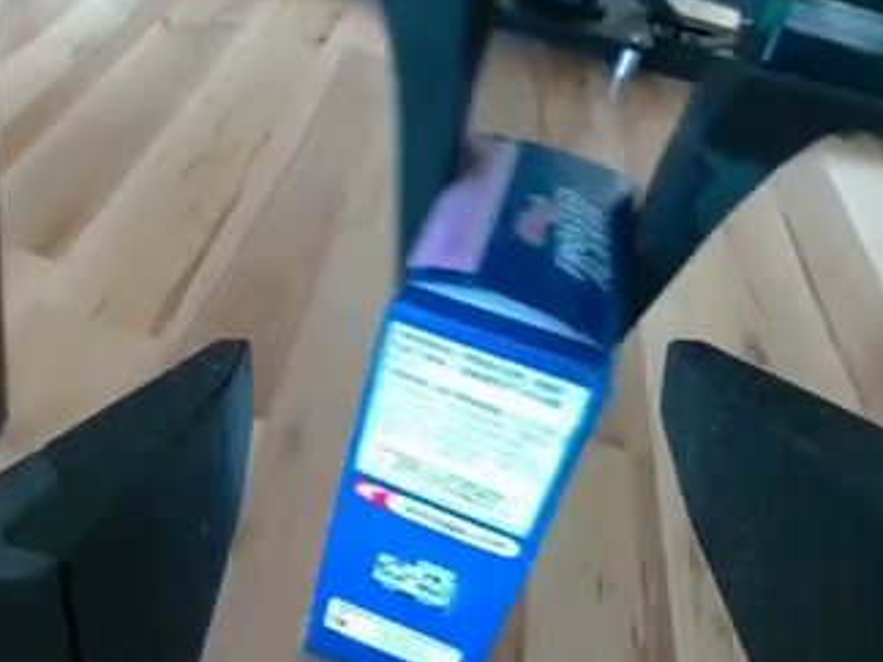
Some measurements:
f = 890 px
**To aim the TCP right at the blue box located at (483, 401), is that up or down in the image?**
Down.

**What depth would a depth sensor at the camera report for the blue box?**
Around 16.7 centimeters.

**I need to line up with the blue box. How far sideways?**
0.7 centimeters right.

